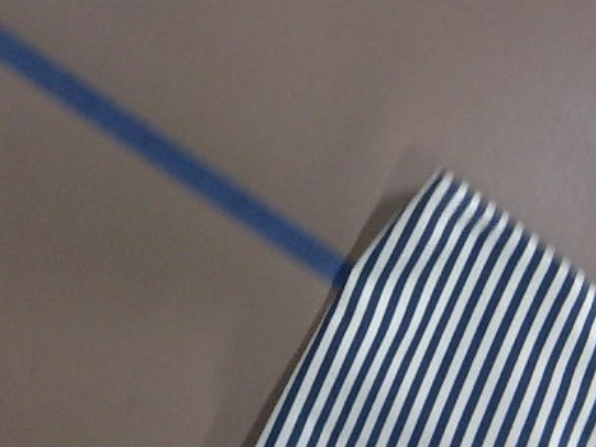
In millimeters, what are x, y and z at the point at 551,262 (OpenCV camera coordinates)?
(91, 14, 251)

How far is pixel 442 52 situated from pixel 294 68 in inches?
2.24

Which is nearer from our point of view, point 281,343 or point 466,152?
point 281,343

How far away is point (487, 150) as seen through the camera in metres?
0.26

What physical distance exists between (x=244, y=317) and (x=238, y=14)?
109mm

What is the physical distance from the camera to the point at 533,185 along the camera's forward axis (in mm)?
258

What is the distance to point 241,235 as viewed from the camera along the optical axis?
24.1 centimetres

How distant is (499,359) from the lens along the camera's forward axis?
242 millimetres

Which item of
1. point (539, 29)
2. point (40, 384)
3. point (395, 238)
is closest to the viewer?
point (40, 384)

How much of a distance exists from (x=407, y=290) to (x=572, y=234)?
0.221 ft

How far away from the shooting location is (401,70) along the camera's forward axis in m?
0.26

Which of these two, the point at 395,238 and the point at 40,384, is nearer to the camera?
the point at 40,384

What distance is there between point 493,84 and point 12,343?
0.19 m

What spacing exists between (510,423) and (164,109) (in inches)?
6.26

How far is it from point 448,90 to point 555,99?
43mm

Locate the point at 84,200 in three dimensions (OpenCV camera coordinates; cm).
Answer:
(-7.1, -0.8, 23.6)

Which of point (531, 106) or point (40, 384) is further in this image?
point (531, 106)

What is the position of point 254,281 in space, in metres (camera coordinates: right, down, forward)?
(-0.015, 0.019, 0.239)

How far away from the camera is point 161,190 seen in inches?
9.45

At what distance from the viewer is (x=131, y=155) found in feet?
0.79

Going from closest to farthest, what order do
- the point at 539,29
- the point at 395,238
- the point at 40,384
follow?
the point at 40,384
the point at 395,238
the point at 539,29

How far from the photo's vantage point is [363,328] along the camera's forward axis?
9.45 inches

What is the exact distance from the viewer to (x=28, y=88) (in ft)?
0.78
